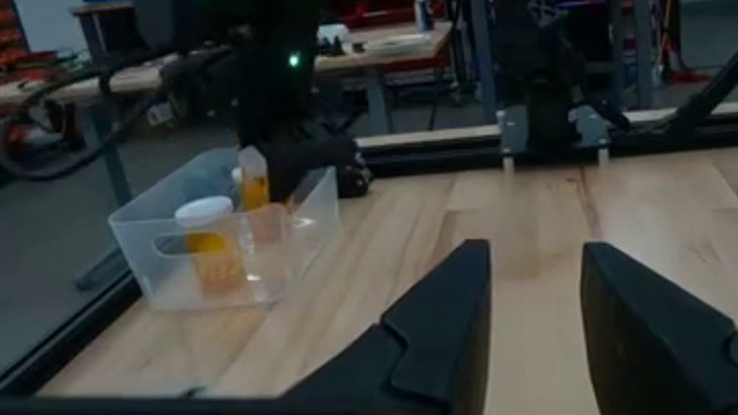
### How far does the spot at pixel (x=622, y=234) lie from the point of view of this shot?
It's about 538 millimeters away.

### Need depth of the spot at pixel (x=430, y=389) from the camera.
Depth: 62 millimeters.

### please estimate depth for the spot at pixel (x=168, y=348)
I'd say 514 millimeters.

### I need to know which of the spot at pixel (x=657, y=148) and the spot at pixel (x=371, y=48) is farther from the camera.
The spot at pixel (x=371, y=48), by depth.

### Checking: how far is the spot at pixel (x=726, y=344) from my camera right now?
About 65 millimeters.

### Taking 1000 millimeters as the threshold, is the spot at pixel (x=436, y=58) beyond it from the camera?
yes

